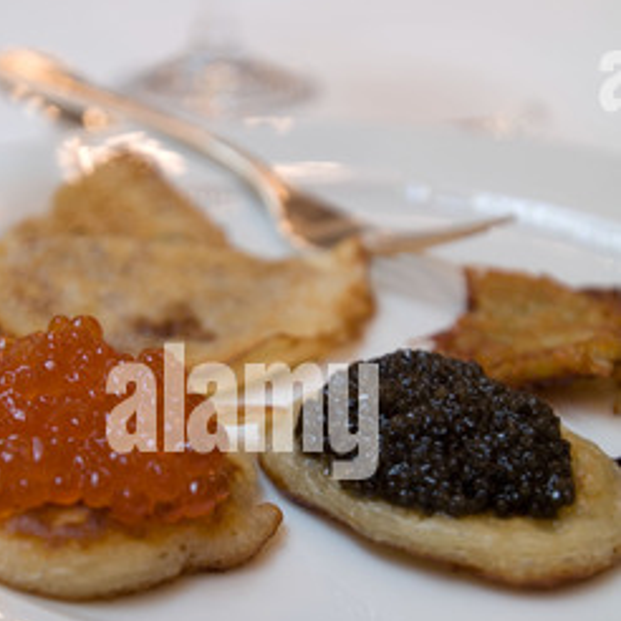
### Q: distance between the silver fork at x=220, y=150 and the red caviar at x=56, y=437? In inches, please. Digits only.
6.5

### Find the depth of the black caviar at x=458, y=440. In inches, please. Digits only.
15.4

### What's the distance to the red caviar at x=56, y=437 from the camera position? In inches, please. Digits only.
14.9

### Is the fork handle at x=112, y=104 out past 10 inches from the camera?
Yes.

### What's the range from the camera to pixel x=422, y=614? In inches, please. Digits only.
14.8

